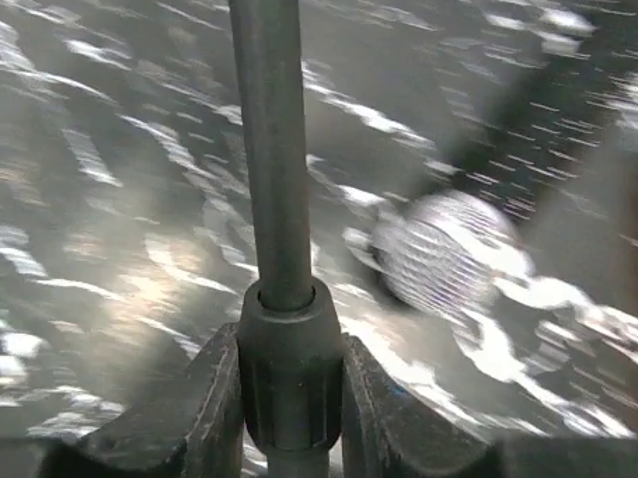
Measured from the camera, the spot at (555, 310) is 26.7 cm away.
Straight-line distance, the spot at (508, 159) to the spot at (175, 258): 16.5 cm.
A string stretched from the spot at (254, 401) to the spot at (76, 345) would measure 13.9 cm.
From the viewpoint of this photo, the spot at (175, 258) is 24.2 cm away.
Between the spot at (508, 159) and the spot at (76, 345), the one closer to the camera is the spot at (76, 345).
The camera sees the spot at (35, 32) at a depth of 24.4 cm.
